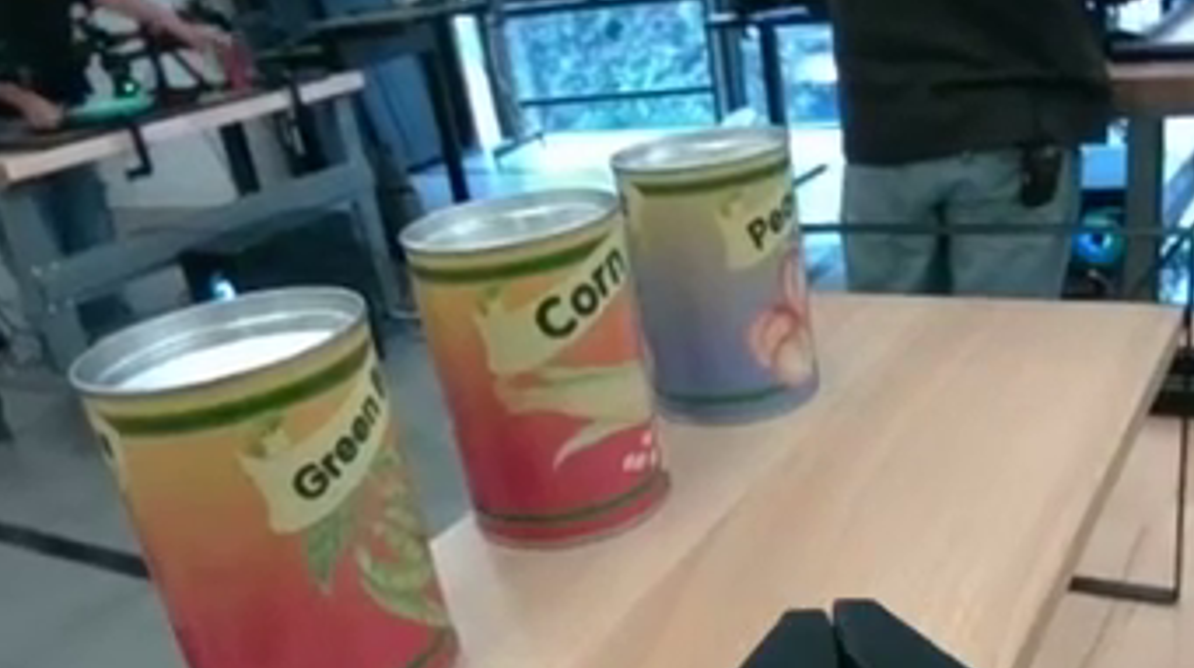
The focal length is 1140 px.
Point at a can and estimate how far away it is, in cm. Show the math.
Location: (236, 389)
Endpoints: (144, 556), (411, 483)
Span in the image = sqrt((411 - 144)^2 + (556 - 483)^2) = 277 px
True span: about 6.2 cm
Depth = focal length * true span / span in the image = 1140 * 6.2 / 277 = 25.5 cm
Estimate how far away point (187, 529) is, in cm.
25.3
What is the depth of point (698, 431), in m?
0.420
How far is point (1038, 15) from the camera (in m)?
1.302
